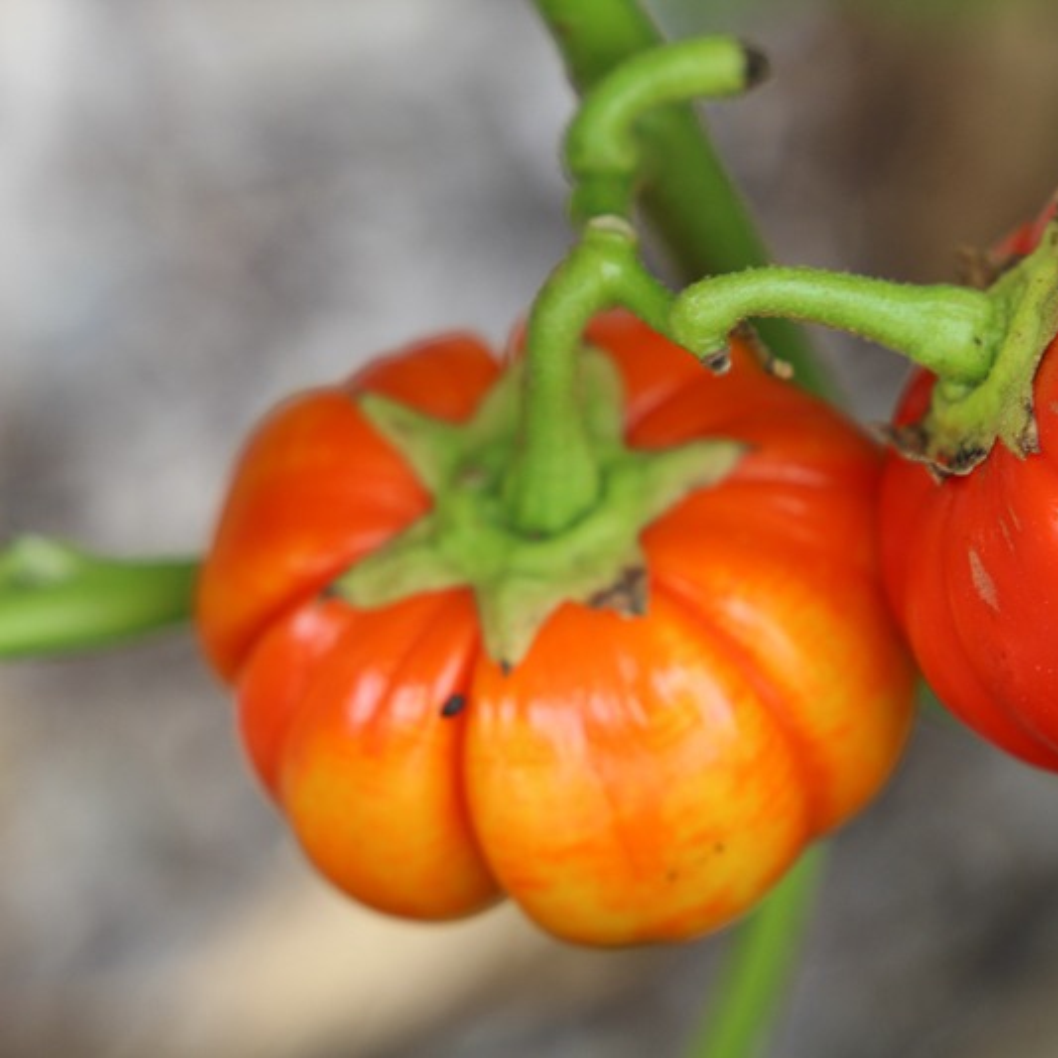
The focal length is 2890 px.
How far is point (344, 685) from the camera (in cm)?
21.0
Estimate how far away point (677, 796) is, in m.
0.202
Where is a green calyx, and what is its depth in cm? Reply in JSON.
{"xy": [491, 529], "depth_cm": 21.6}
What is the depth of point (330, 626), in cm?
21.5
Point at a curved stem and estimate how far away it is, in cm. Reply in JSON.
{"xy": [854, 310], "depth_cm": 18.8}
